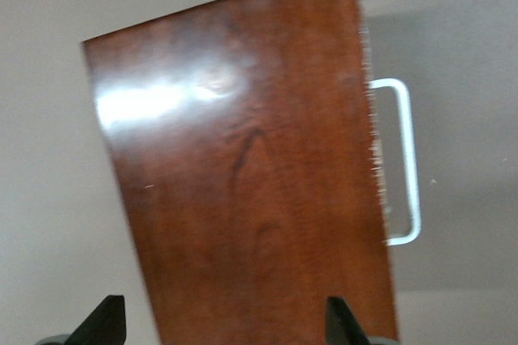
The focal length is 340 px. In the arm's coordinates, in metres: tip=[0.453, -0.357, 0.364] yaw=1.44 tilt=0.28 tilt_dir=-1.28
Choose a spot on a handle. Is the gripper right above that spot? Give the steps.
Handle: at (401, 91)
Where the gripper would land: (280, 217)
Gap right in the image ≈ 0.131 m
Gap up in the image ≈ 0.121 m
Image right, in the arm's axes = (cos(yaw), sin(yaw)) = (cos(1.44), sin(1.44)) = (0.130, 0.991)
Image up, in the arm's axes = (-sin(yaw), cos(yaw)) = (-0.991, 0.130)
Move = gap right × image right + gap up × image up = 0.131 × (0.130, 0.991) + 0.121 × (-0.991, 0.130) = (-0.103, 0.146) m
Goal = tip + move = (0.453, -0.357) + (-0.103, 0.146) = (0.350, -0.211) m
Length of the move = √((-0.103)² + 0.146²) = 0.179 m
Lined up (within 0.02 m)? 0.179 ≥ 0.02, so no
